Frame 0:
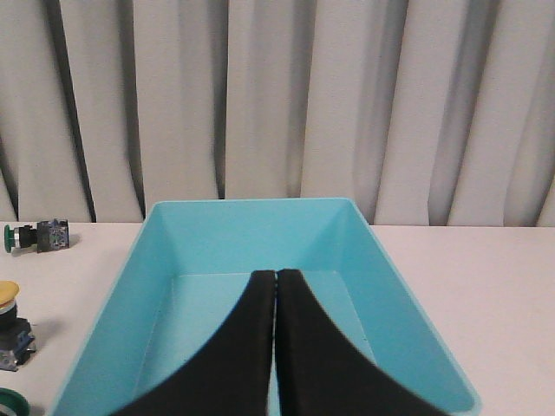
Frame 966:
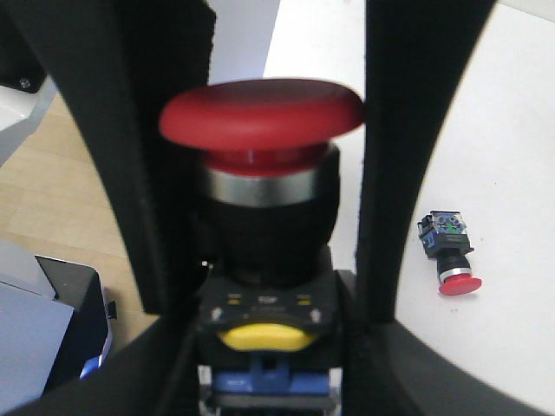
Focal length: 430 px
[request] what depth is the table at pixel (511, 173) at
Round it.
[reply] 0.48 m
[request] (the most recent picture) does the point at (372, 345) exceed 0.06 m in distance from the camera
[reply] Yes
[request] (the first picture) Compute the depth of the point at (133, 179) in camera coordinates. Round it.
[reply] 0.65 m
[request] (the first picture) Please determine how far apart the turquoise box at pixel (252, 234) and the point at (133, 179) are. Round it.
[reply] 0.24 m
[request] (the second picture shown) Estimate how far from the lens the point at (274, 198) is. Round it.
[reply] 0.08 m
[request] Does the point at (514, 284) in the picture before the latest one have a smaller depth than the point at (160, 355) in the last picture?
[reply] No
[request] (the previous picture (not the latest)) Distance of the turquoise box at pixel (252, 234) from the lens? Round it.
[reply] 0.53 m
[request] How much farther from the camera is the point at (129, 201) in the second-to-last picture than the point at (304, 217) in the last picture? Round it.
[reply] 0.58 m
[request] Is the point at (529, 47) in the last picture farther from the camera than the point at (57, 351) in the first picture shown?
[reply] Yes
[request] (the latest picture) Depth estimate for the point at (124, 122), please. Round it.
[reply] 0.07 m
